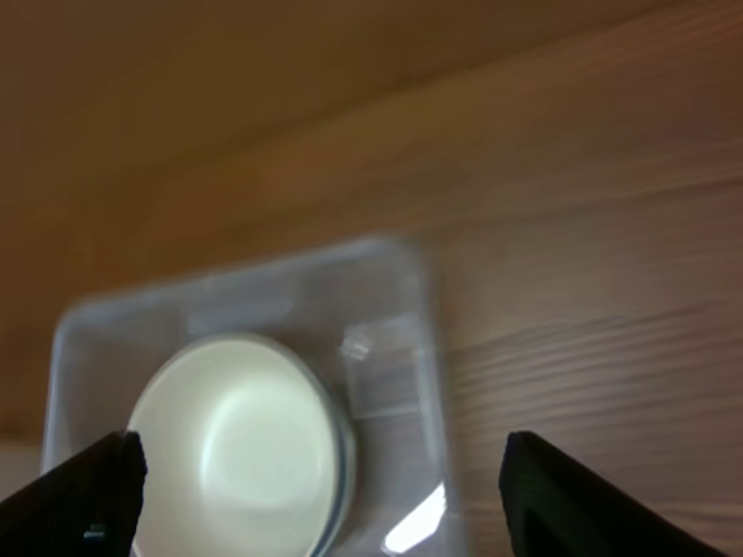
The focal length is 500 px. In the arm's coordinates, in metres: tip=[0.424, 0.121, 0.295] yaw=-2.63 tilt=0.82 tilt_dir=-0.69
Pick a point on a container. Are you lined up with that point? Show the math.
Container: pixel (335, 300)
Spot straight below the gripper: (467, 447)
Gap right in the picture ≈ -0.099 m
Gap up in the picture ≈ 0.120 m
Picture right, in the arm's axes = (cos(yaw), sin(yaw)) = (cos(-2.63), sin(-2.63)) = (-0.872, -0.490)
Picture up, in the arm's axes = (-sin(yaw), cos(yaw)) = (0.490, -0.872)
Move = gap right · picture right + gap up · picture up = -0.099 · (-0.872, -0.490) + 0.120 · (0.490, -0.872) = (0.145, -0.056) m
Goal = tip + move = (0.424, 0.121) + (0.145, -0.056) = (0.569, 0.065) m
Distance to move = √(0.145² + (-0.056)²) = 0.155 m
Lined up (within 0.02 m)? 0.155 ≥ 0.02, so no
